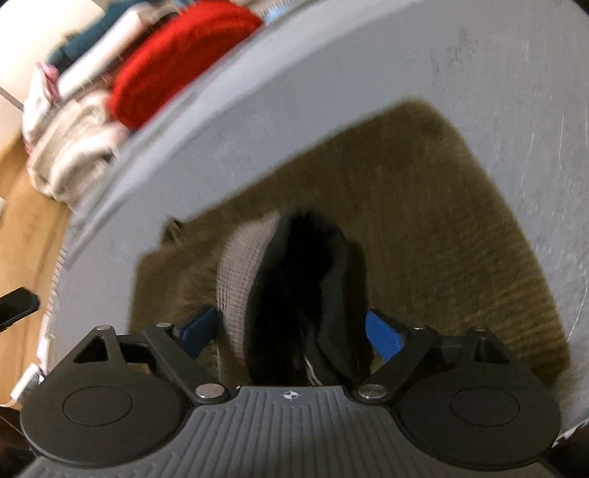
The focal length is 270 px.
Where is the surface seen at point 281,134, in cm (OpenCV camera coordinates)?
(-1.7, -15.7, 36.1)

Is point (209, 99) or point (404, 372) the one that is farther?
point (209, 99)

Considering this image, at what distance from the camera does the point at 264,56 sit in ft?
1.826

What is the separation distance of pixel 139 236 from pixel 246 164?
274 mm

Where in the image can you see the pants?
[423, 228]

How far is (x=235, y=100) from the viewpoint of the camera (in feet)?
1.692

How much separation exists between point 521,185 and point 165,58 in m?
0.877

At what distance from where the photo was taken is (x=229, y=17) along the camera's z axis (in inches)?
22.67

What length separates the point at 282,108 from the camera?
395mm

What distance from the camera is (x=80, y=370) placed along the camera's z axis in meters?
0.054

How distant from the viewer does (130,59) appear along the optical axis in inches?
25.79

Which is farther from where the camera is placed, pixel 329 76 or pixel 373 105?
pixel 329 76

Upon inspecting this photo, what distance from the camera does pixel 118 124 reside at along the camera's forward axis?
2.577 feet

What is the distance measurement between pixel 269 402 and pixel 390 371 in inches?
1.37

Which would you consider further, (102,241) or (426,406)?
(102,241)

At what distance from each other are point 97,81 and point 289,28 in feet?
2.327

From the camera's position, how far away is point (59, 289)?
77.7 cm

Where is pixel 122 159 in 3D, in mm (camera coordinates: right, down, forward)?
(-568, -291, 755)
